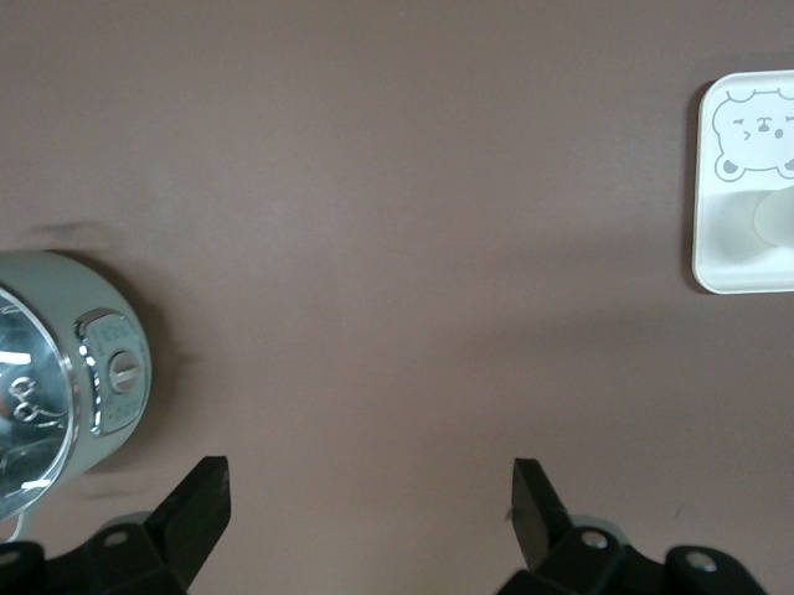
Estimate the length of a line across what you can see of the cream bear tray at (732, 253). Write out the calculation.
Real size ≈ 22.2 cm
Edge pixels: (742, 73), (742, 293)
Apparent size = 293 − 73 = 220 px
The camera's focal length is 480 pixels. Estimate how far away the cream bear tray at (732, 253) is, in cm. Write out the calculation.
Depth = focal length × real size ÷ apparent size = 480 × 22.2 ÷ 220 = 48.4 cm
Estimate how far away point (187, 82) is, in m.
0.50
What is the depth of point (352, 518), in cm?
56.9
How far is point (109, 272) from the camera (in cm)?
53.4
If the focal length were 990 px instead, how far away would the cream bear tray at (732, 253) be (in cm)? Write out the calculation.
Depth = focal length × real size ÷ apparent size = 990 × 22.2 ÷ 220 = 99.9 cm
